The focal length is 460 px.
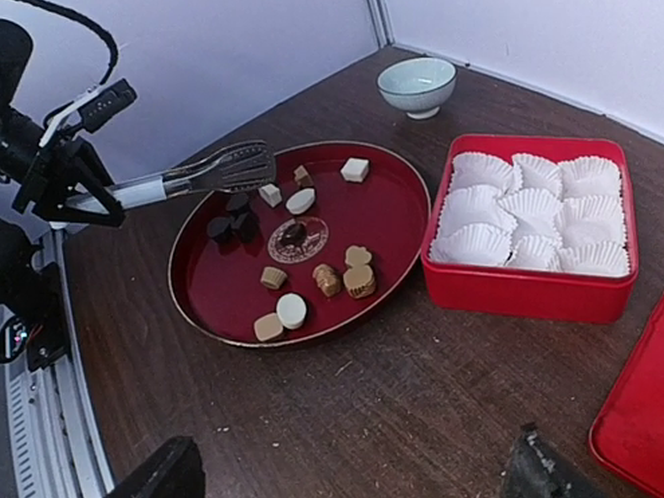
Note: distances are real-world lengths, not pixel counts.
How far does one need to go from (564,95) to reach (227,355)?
575mm

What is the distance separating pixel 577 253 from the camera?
0.365 m

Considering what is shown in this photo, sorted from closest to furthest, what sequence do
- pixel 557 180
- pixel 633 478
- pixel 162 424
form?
pixel 633 478, pixel 162 424, pixel 557 180

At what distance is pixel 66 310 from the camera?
544 mm

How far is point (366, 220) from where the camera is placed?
49.7 cm

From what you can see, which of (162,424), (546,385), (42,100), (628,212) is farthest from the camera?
(42,100)

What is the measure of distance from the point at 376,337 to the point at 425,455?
0.390ft

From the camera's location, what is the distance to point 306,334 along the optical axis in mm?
415

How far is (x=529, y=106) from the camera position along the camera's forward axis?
57.0 centimetres

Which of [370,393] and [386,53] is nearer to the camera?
[370,393]

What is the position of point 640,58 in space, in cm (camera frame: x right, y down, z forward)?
(38.6, -23.2, 44.2)

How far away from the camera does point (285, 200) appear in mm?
562

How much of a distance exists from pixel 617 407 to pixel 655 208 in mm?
229

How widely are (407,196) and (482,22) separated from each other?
36.1 cm

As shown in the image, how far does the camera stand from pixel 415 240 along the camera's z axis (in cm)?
45.7

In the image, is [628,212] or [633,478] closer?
[633,478]

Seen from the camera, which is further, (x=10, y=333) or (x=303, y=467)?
(x=10, y=333)

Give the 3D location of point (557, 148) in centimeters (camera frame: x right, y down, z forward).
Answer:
(23.6, -10.3, 42.9)

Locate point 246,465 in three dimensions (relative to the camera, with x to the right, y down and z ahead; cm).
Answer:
(-7.1, 17.9, 34.5)

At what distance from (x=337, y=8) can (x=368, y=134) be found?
33.8 centimetres

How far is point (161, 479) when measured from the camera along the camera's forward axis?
0.251 feet

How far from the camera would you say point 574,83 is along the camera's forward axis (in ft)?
1.825

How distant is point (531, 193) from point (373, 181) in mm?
191
